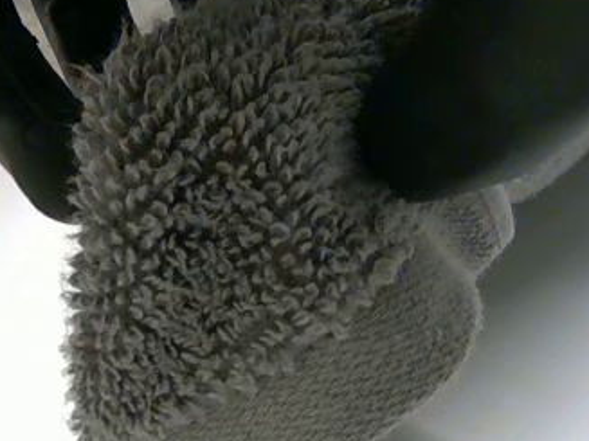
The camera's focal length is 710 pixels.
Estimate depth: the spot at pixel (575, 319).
Somewhere near 24 cm.
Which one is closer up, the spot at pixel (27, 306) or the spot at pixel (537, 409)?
The spot at pixel (537, 409) is closest.
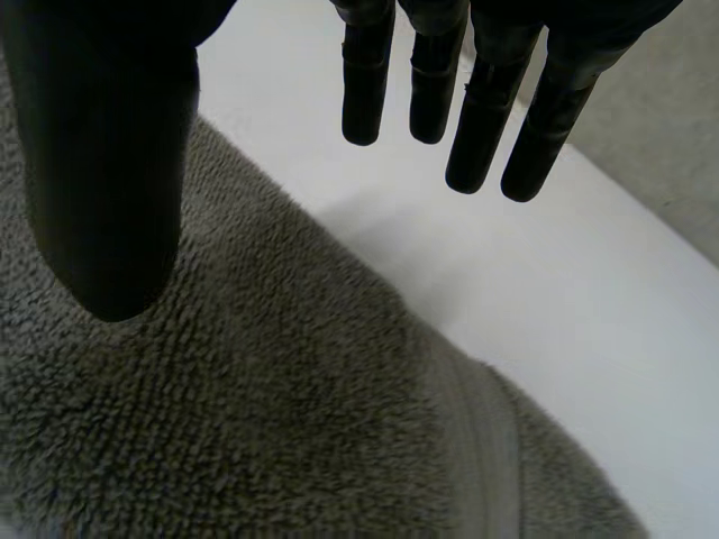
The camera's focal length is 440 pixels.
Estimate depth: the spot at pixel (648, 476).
Somewhere near 27 cm.
